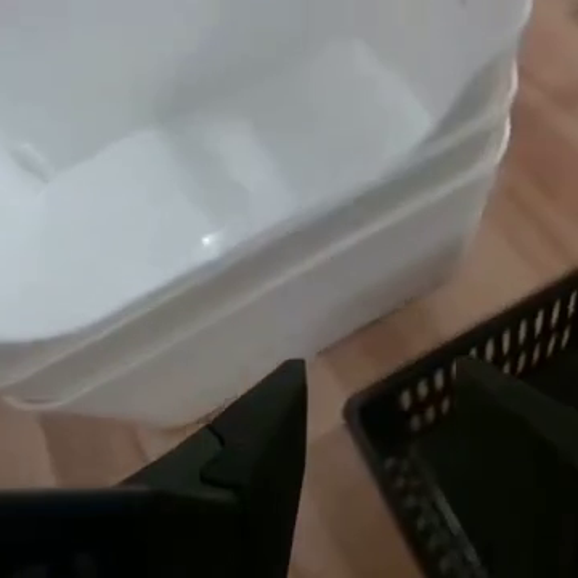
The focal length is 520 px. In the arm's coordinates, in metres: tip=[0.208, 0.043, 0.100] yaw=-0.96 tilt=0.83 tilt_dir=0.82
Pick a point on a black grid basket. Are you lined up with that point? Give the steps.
Black grid basket: at (400, 421)
Where the gripper would land, going straight down: (432, 461)
Error right in the image ≈ -0.009 m
Error up in the image ≈ 0.011 m
Image right, in the arm's axes = (cos(yaw), sin(yaw)) = (cos(-0.96), sin(-0.96)) = (0.574, -0.819)
Image up, in the arm's axes = (-sin(yaw), cos(yaw)) = (0.819, 0.574)
Move = error right · image right + error up · image up = -0.009 · (0.574, -0.819) + 0.011 · (0.819, 0.574) = (0.004, 0.014) m
New position = tip + move = (0.208, 0.043) + (0.004, 0.014) = (0.212, 0.057) m
Length of the move = √(0.004² + 0.014²) = 0.015 m
Lined up (within 0.02 m)? 0.015 < 0.02, so yes
